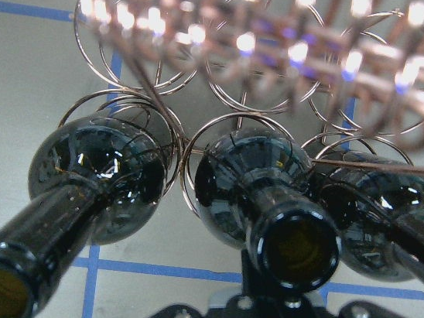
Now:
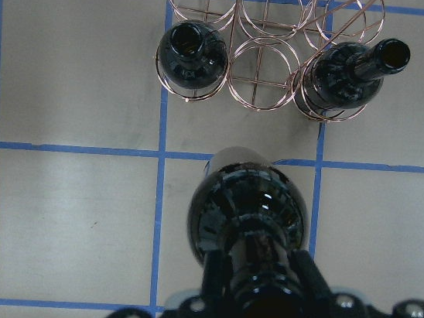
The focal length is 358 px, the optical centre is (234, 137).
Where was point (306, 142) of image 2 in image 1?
hidden
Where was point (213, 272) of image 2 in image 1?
on the gripper
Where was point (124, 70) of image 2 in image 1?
[45, 136]
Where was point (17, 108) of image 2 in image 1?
out of view
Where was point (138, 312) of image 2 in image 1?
on the gripper
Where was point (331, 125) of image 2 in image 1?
hidden
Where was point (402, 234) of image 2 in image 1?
out of view
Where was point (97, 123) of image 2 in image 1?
out of view
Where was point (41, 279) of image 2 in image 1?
out of view
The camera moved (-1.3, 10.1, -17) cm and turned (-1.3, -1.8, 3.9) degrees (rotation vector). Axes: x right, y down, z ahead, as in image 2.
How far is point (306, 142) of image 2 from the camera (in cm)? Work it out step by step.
In image 1: hidden, so can't triangulate
Depth by eye ≈ 54.0 cm
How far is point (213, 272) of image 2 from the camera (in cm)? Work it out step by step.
In image 1: it moves with the camera, so can't triangulate
Depth by eye ≈ 13.5 cm
